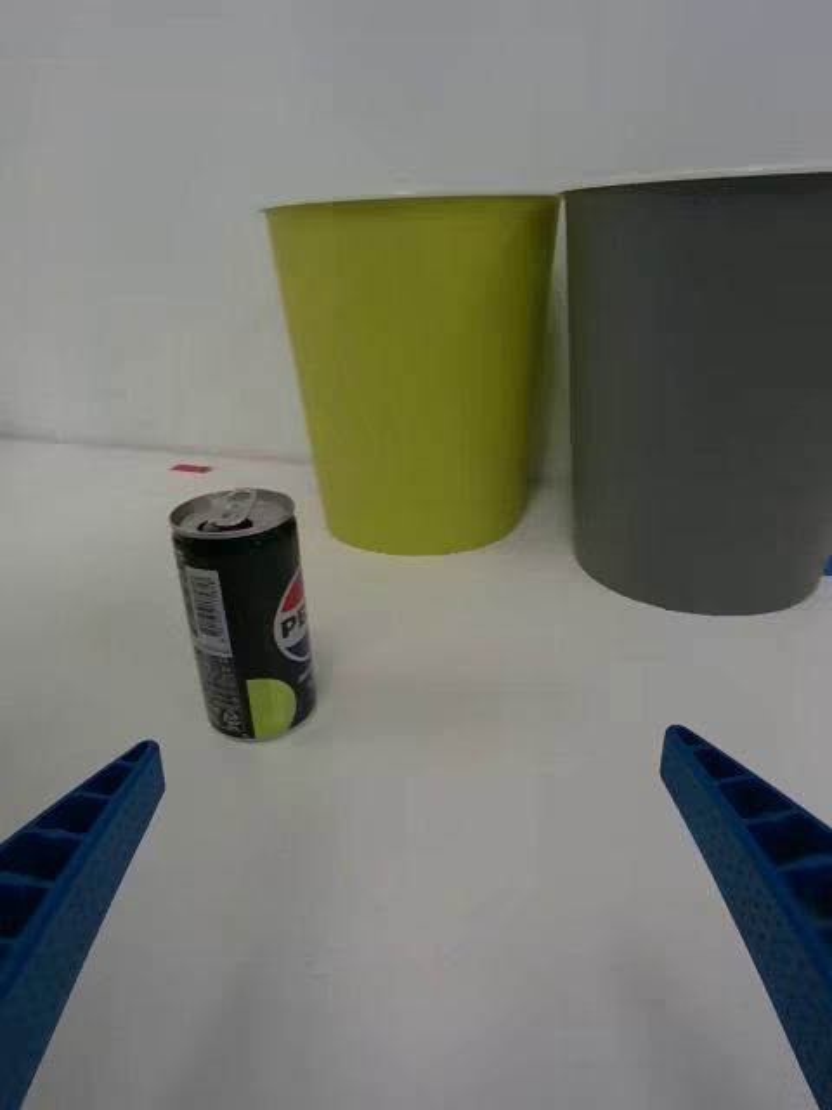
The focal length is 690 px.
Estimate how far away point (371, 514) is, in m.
0.481
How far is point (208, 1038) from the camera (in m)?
0.194
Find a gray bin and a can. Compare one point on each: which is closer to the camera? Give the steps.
Gray bin: at (702, 352), depth ≈ 33.1 cm
Can: at (241, 576), depth ≈ 27.4 cm
Comparison: 27.4 < 33.1
Closer to the camera: can
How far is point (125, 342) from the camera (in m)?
0.694
